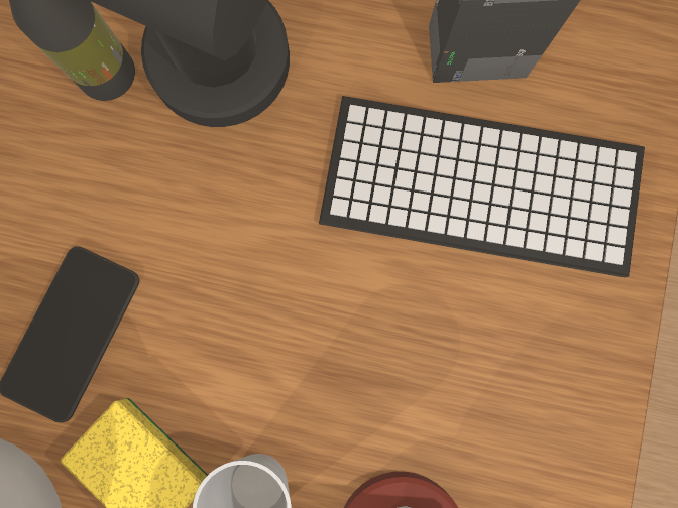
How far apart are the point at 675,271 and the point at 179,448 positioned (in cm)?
121.6

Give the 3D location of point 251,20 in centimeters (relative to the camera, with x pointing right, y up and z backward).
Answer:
(-7.0, 18.7, -54.3)

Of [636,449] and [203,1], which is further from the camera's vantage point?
[636,449]

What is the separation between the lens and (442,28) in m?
0.615

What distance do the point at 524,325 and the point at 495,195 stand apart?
128 mm

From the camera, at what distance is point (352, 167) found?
0.658 m

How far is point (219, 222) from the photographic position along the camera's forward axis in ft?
2.193

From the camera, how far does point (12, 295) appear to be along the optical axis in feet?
2.162

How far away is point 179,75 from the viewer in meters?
0.652

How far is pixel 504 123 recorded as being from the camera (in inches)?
26.30

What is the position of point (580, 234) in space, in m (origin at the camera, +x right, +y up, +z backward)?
(0.231, 0.019, -0.649)

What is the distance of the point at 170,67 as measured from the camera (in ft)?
2.142

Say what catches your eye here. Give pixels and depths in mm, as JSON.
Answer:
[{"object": "phone", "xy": [69, 335], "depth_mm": 646}, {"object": "keyboard", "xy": [483, 186], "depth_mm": 655}, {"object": "sponge", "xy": [133, 462], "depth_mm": 604}]

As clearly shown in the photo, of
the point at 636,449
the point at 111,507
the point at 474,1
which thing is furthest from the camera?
the point at 636,449

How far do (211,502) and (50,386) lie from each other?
19.9cm

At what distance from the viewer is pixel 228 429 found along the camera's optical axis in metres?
0.642

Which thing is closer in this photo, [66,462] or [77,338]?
[66,462]

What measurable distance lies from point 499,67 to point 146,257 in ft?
1.280
